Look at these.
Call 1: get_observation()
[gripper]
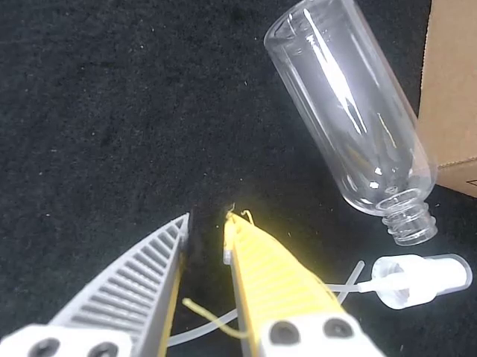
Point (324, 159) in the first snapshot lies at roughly 0.157 m from the camera.
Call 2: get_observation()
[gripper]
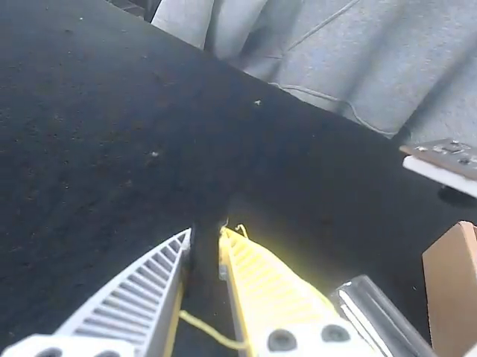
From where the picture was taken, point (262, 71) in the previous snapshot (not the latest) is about 0.174 m away.
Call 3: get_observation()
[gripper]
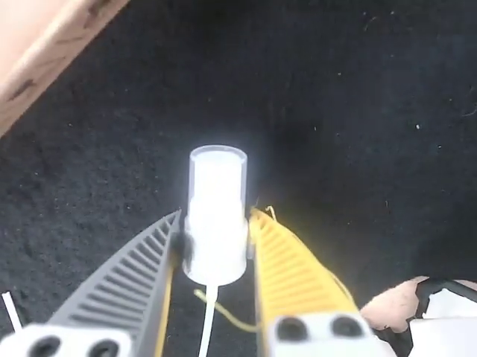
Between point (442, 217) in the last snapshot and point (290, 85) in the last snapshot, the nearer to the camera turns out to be point (290, 85) in the last snapshot.
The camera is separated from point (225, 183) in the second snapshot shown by 0.284 m.
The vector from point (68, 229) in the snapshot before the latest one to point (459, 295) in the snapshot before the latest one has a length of 0.263 m.
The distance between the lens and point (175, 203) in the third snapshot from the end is 0.152 m.
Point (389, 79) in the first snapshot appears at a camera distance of 0.146 m.
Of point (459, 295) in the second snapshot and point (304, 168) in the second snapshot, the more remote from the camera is point (304, 168) in the second snapshot.
